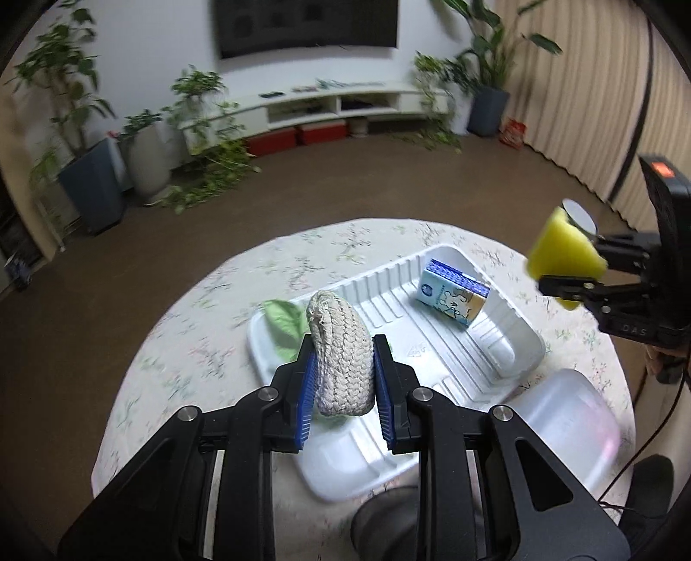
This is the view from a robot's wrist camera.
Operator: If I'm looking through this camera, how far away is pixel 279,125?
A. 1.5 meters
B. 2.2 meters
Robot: A. 1.5 meters
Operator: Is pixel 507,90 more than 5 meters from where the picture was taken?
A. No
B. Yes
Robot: A. No
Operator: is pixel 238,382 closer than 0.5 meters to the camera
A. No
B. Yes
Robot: B. Yes
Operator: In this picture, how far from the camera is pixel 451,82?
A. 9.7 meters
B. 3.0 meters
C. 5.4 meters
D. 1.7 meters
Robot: D. 1.7 meters
